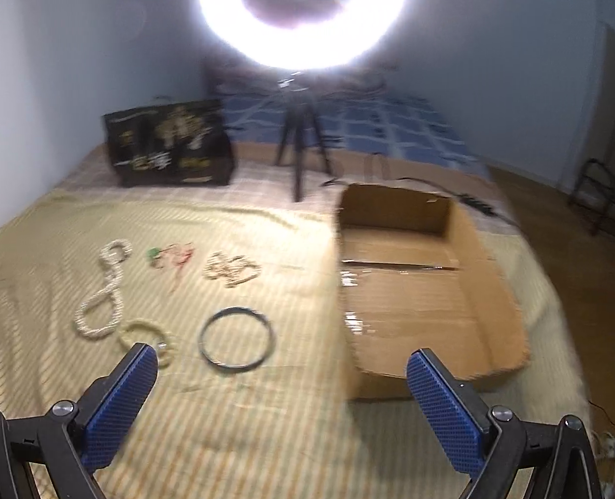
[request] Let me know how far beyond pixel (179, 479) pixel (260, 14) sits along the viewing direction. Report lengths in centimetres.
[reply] 16.8
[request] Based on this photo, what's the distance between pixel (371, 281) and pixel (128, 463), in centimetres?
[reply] 30.8
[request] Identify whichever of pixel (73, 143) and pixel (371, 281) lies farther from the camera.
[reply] pixel (73, 143)
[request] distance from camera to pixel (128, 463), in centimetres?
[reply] 16.9
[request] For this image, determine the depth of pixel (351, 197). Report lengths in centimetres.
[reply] 39.3
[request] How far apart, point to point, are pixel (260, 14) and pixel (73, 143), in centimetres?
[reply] 53.8
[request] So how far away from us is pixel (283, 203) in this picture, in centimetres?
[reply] 46.5
